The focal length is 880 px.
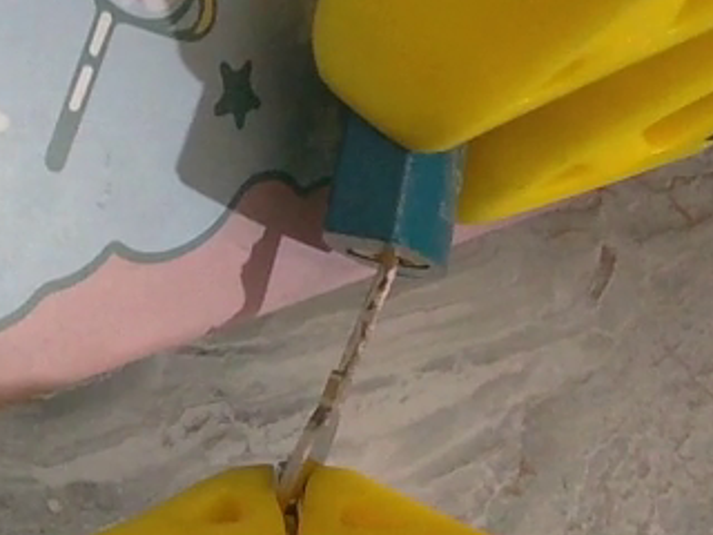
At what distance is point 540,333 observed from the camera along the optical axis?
25.5cm

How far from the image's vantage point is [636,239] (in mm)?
294

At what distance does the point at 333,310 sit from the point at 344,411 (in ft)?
0.089

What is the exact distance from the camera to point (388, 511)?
0.083 meters

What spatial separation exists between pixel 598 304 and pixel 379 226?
0.657 ft

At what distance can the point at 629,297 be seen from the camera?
0.277m

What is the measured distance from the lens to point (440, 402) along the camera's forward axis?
0.747ft

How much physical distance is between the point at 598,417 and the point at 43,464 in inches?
5.76

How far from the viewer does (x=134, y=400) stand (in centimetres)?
19.4

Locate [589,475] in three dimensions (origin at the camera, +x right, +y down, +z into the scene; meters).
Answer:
(0.059, 0.053, 0.236)

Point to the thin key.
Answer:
(346,353)

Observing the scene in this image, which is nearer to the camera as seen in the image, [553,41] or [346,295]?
[553,41]

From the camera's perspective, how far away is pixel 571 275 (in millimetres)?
272

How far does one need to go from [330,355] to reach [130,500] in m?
0.062

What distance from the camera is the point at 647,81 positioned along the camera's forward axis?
0.082m

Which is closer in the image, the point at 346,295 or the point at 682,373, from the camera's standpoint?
the point at 346,295

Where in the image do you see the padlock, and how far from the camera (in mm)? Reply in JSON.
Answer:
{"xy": [393, 201], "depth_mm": 83}

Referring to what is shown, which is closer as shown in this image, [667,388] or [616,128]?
[616,128]

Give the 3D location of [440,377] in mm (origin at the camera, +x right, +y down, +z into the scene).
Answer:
(21, 28, 232)
